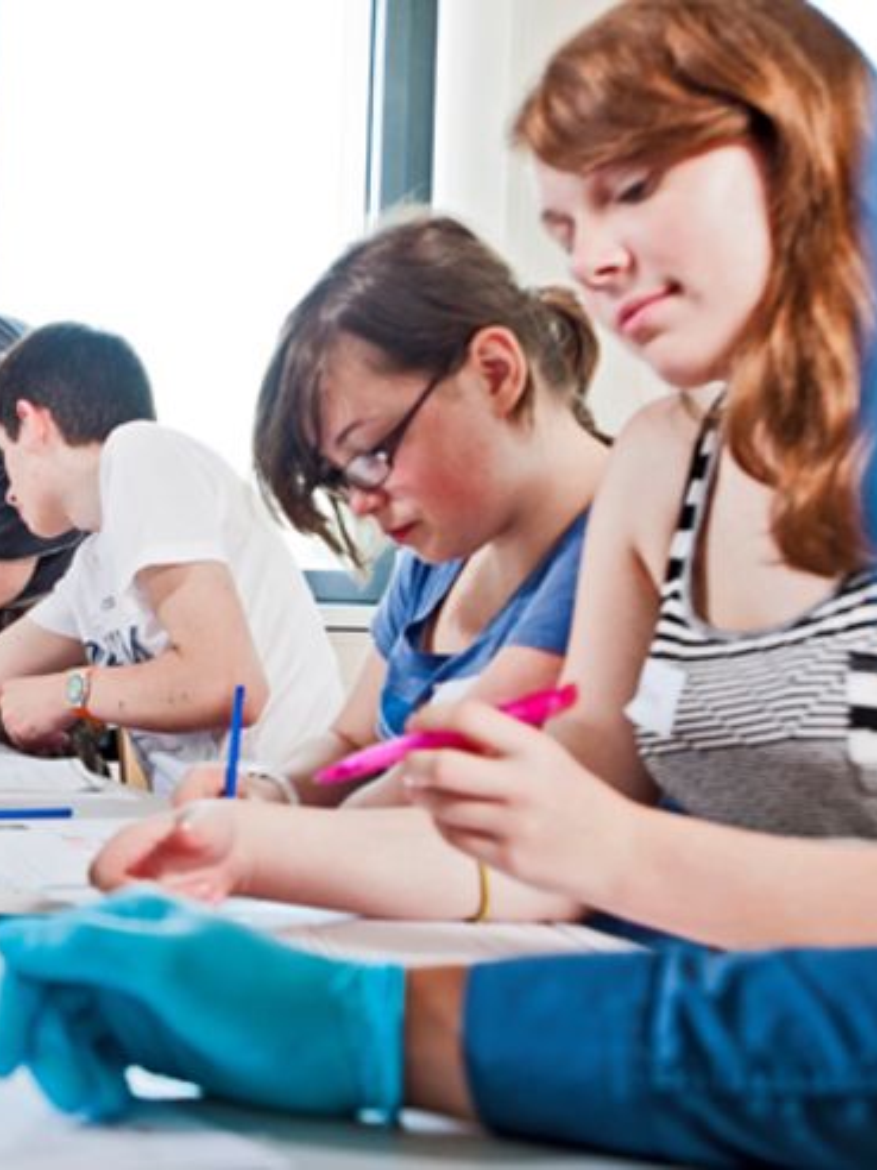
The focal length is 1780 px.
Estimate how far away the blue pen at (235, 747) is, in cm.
156.8
